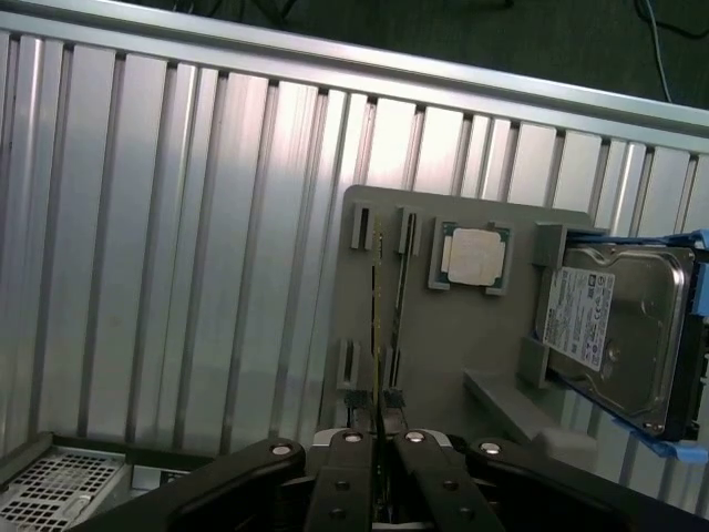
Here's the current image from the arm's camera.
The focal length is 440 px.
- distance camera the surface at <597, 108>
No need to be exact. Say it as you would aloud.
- thirty-six centimetres
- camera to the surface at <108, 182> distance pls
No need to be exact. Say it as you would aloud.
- thirty-four centimetres
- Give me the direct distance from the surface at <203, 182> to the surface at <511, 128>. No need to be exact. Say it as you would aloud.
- twenty-six centimetres
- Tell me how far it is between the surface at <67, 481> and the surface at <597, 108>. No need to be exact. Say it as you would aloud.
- fifty-one centimetres
